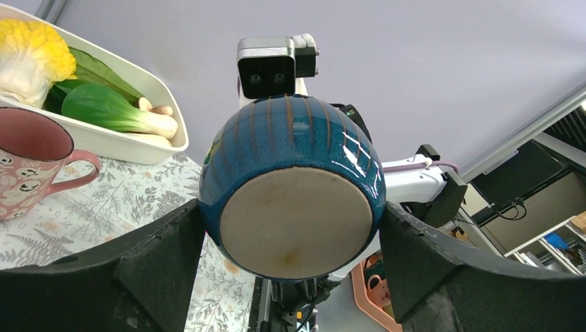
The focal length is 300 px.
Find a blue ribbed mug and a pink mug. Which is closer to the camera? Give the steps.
Blue ribbed mug: at (291, 180), depth ≈ 10.6 cm
Pink mug: at (27, 128), depth ≈ 36.9 cm
Compare the depths: 10.6 < 36.9
Closer: blue ribbed mug
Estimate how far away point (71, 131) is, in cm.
46.9
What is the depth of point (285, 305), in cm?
61.7
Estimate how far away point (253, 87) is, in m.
0.23
